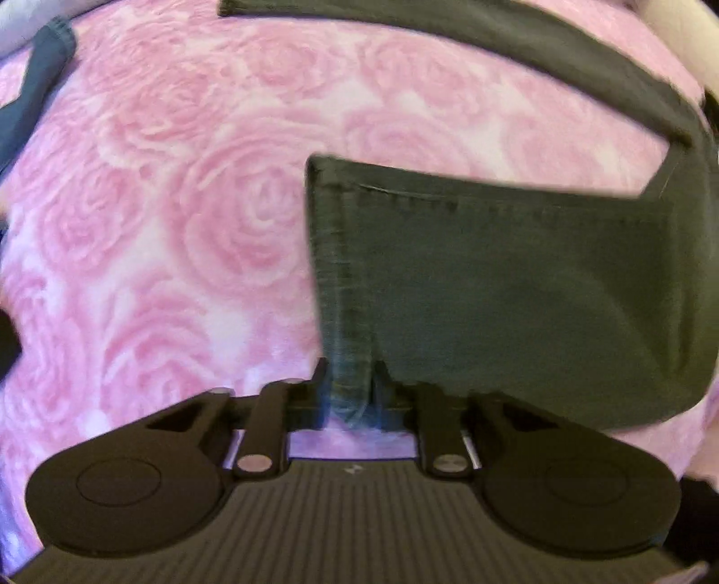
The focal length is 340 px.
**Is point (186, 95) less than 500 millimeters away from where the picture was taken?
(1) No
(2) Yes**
(2)

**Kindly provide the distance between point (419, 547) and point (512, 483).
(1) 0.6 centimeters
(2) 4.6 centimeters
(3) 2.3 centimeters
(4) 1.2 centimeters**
(3)

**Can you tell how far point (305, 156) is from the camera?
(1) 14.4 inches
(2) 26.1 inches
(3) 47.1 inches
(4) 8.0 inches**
(4)

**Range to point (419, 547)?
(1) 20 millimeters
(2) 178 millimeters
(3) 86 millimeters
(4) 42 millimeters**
(4)

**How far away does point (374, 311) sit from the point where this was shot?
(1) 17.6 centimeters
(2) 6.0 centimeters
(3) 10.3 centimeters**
(1)

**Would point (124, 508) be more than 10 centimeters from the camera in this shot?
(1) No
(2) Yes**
(1)

